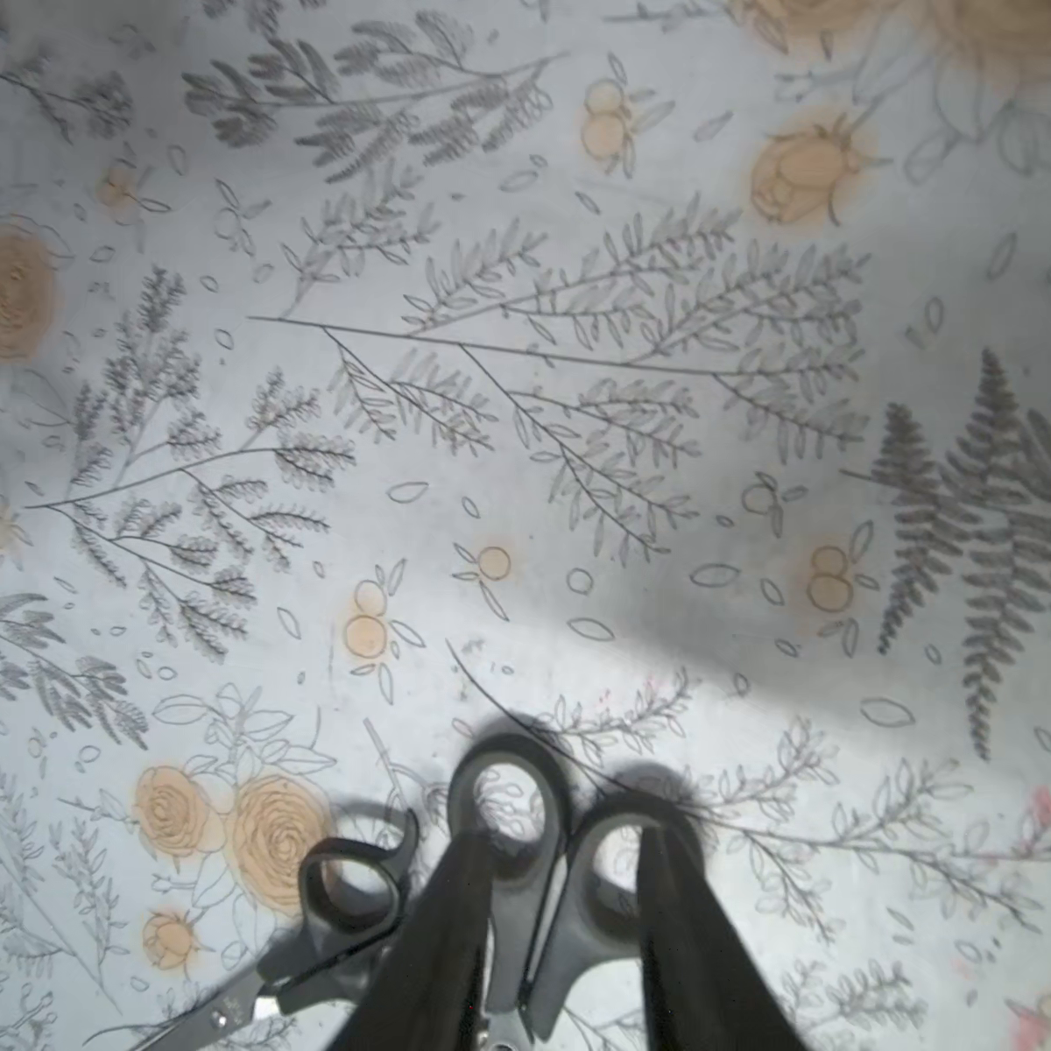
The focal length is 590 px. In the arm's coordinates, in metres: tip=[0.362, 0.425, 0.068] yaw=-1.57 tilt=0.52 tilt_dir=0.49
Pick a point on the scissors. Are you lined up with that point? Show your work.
Scissors: pixel (591, 921)
Where the gripper would land: (620, 745)
Gap right in the picture ≈ -0.007 m
Gap up in the picture ≈ -0.043 m
Picture right, in the arm's axes = (cos(yaw), sin(yaw)) = (cos(-1.57), sin(-1.57)) = (0.001, -1.000)
Picture up, in the arm's axes = (-sin(yaw), cos(yaw)) = (1.000, 0.001)
Move = gap right × picture right + gap up × picture up = -0.007 × (0.001, -1.000) + (-0.043) × (1.000, 0.001) = (-0.043, 0.007) m
New position = tip + move = (0.362, 0.425) + (-0.043, 0.007) = (0.319, 0.432) m
Distance to move = √((-0.043)² + 0.007²) = 0.044 m
Lined up (within 0.02 m)? 0.044 ≥ 0.02, so no
